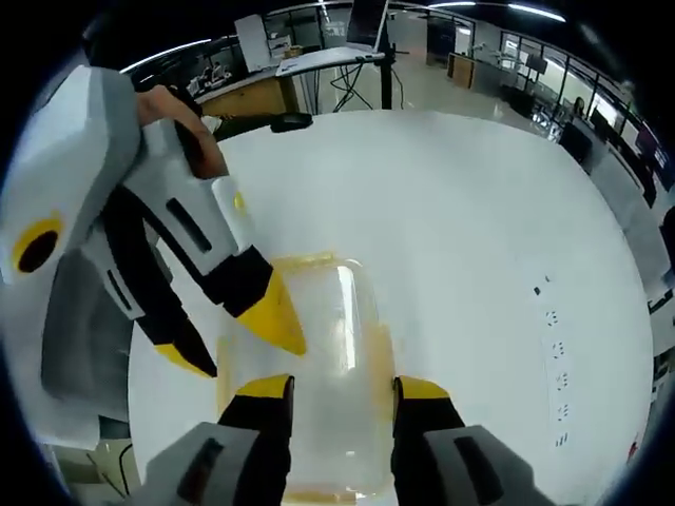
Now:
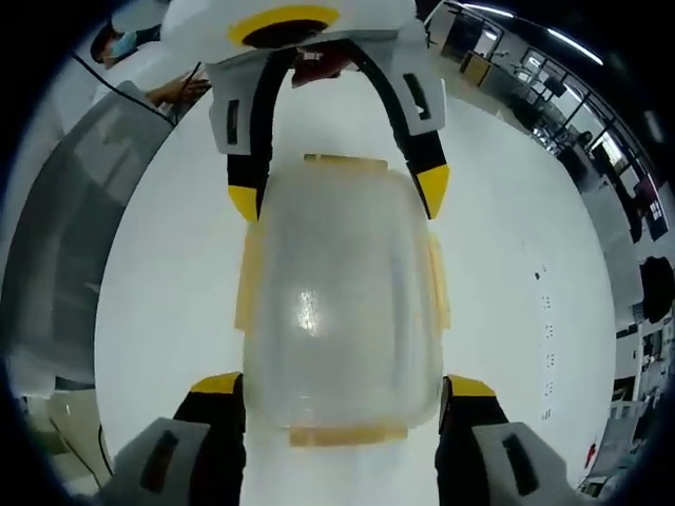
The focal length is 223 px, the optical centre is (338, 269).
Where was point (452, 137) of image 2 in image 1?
[426, 159]
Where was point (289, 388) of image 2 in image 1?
hidden
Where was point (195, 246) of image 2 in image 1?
[195, 315]
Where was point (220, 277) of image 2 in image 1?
[214, 340]
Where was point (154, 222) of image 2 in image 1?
hidden
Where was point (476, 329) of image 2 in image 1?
[453, 369]
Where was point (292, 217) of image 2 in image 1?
hidden
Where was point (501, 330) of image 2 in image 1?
[488, 364]
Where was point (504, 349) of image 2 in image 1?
[493, 383]
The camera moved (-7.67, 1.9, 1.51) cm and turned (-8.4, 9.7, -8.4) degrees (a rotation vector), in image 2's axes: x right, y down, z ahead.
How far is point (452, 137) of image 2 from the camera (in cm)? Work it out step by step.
Match in image 1: (426, 159)
Lens distortion: too large to triangulate
Estimated depth ~ 30.4 cm
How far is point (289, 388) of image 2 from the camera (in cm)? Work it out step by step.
Match in image 1: hidden, so can't triangulate
Estimated depth ~ 12.5 cm
